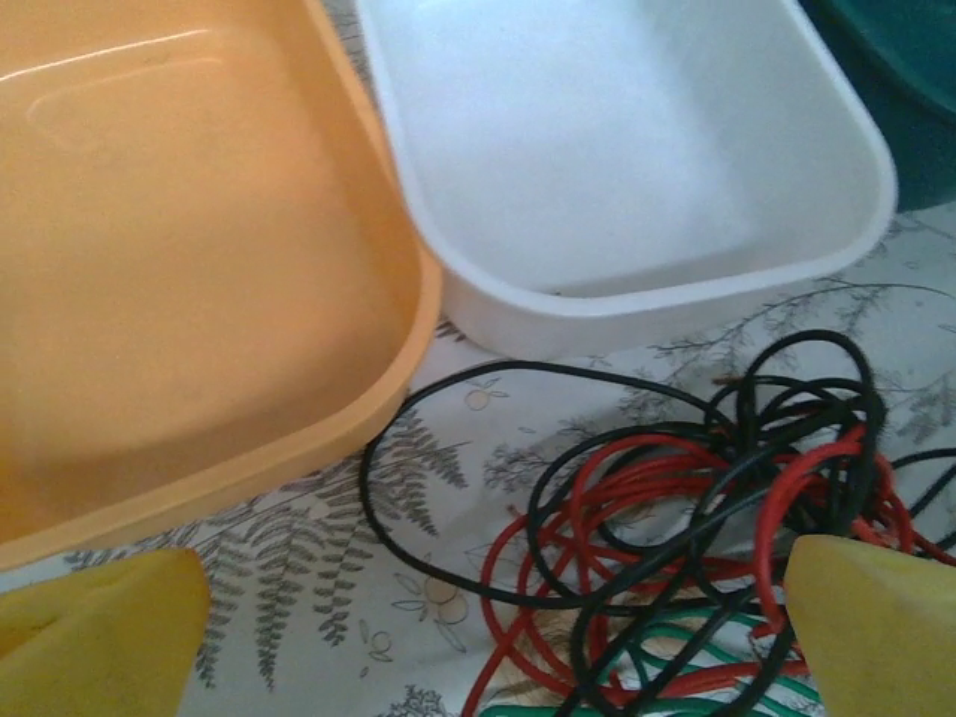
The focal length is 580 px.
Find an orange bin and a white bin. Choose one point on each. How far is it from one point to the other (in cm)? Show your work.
Orange bin: at (220, 284), depth ≈ 22.4 cm
White bin: at (625, 171), depth ≈ 26.0 cm
Difference in the image plane ≈ 17.4 cm
Depth difference = 26.0 - 22.4 = 3.6 cm
Straight-line distance = √(difference in the image plane² + depth difference²) = √(17.4² + 3.6²) = 17.8 cm
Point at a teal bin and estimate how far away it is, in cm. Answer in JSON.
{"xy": [894, 56], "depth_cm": 20.9}
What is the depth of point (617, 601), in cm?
18.8
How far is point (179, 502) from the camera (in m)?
0.14
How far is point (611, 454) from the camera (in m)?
0.20
